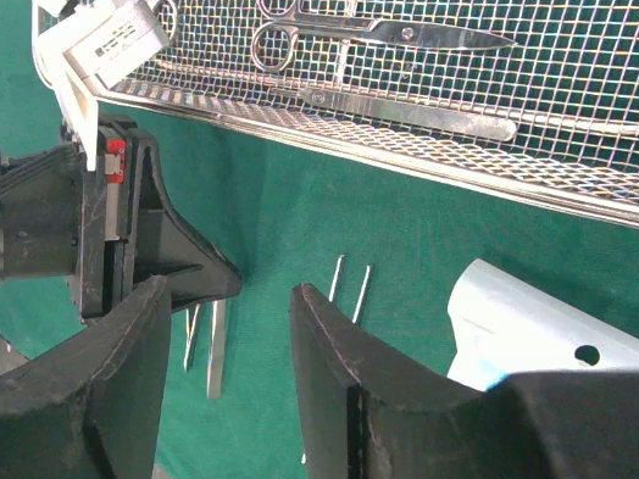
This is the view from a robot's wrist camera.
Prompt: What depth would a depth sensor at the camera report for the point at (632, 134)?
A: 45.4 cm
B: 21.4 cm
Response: B: 21.4 cm

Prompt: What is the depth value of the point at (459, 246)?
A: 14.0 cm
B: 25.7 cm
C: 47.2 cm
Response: B: 25.7 cm

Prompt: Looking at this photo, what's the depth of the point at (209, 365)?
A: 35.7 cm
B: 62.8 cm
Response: A: 35.7 cm

